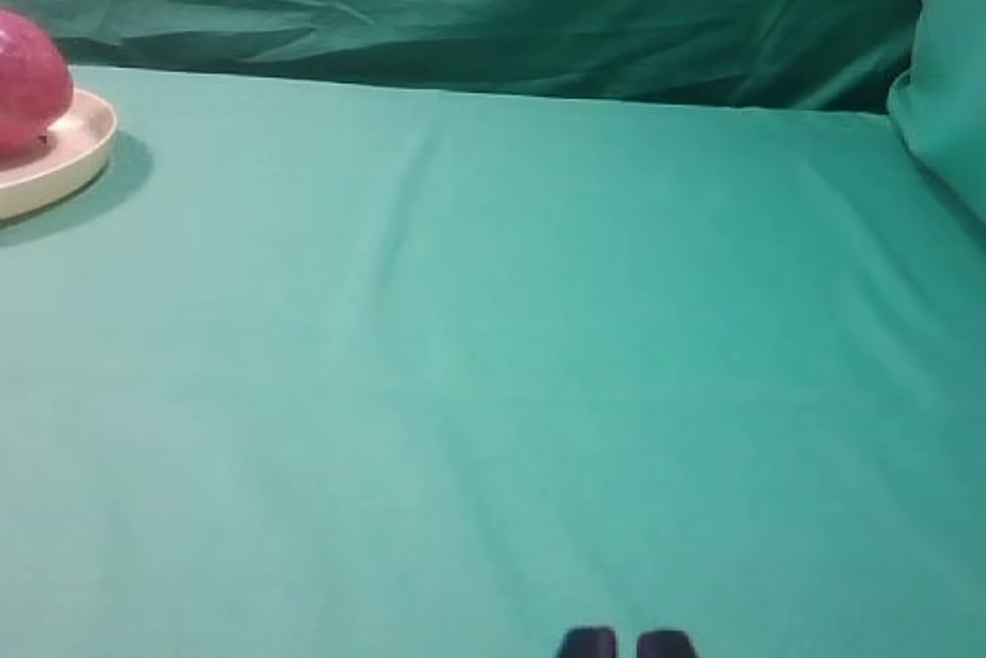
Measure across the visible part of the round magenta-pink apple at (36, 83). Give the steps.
Physical size ≈ 6.3 cm
Edge pixels: (36, 26), (36, 138)
Size in pixels = 138 − 26 = 112 px
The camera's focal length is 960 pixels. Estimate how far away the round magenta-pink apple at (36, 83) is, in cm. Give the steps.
Distance from the camera = focal length × physical size / size in pixels = 960 × 6.3 / 112 = 54.0 cm
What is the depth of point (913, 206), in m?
0.558
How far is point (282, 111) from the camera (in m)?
0.626
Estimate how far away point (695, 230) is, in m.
0.522
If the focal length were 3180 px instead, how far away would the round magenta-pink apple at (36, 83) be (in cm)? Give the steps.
Distance from the camera = focal length × physical size / size in pixels = 3180 × 6.3 / 112 = 178.9 cm
